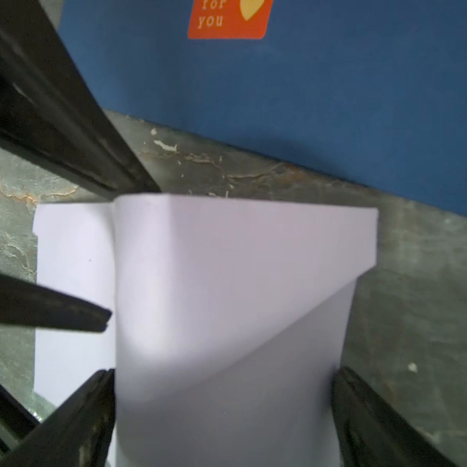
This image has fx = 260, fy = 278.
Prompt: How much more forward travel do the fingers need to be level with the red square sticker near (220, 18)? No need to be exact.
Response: roughly 8 centimetres

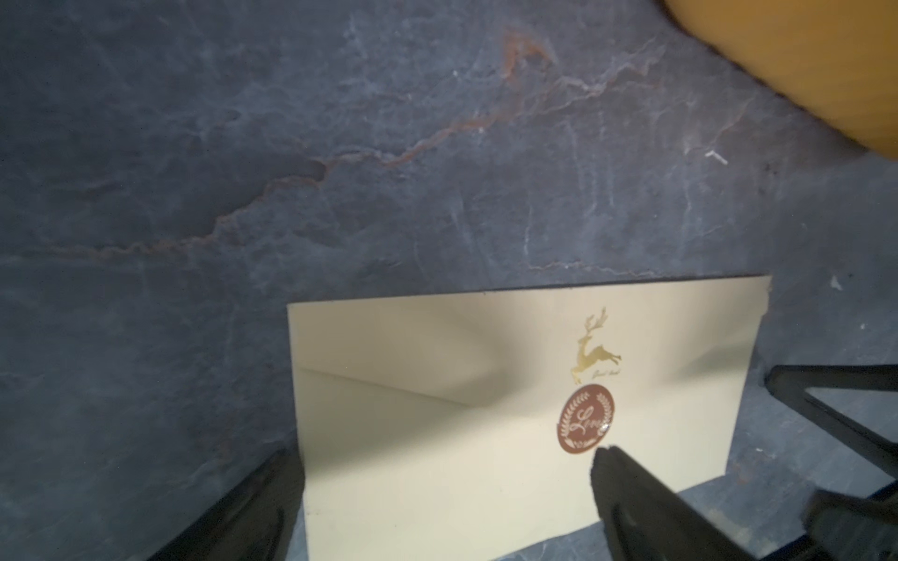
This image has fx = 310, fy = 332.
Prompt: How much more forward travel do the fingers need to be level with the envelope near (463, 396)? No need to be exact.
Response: roughly 2 centimetres

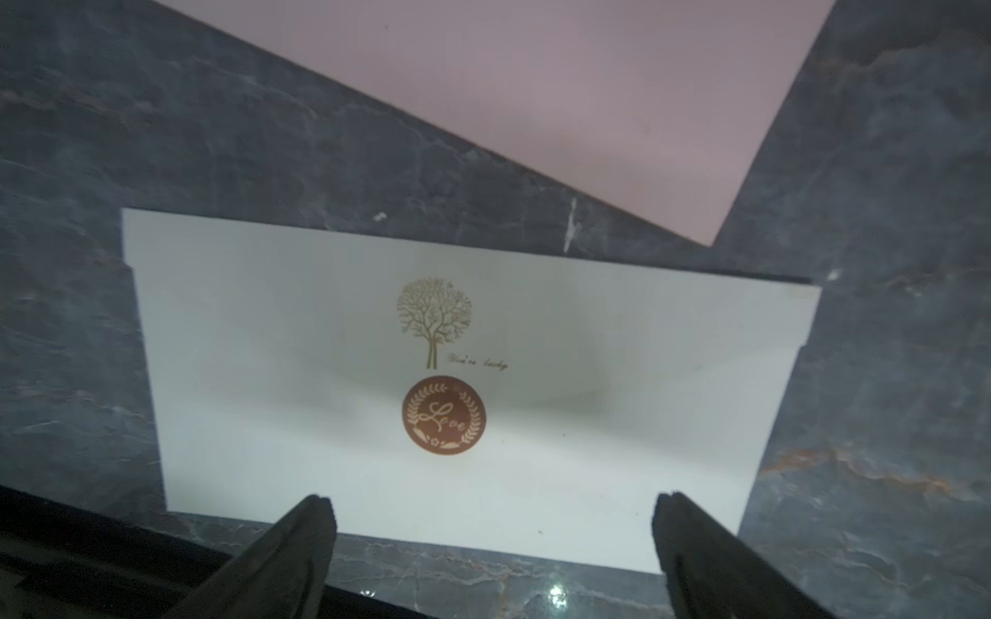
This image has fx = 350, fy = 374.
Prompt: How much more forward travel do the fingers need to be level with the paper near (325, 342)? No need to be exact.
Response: roughly 4 centimetres

